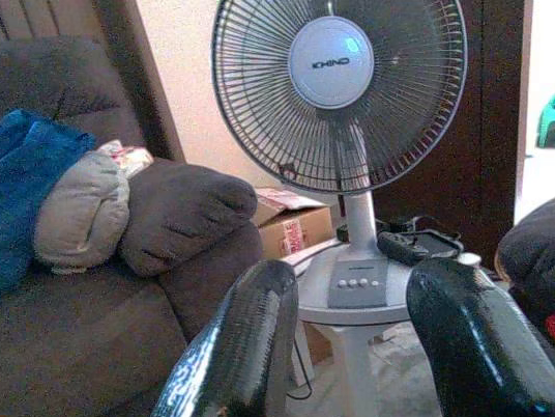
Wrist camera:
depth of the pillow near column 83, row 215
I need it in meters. Approx. 0.798 m.
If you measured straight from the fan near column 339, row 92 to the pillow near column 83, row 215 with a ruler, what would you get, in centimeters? Approx. 56.8 cm.
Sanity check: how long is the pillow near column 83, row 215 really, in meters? Approx. 0.254 m.
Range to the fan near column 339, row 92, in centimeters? Approx. 52.8 cm.
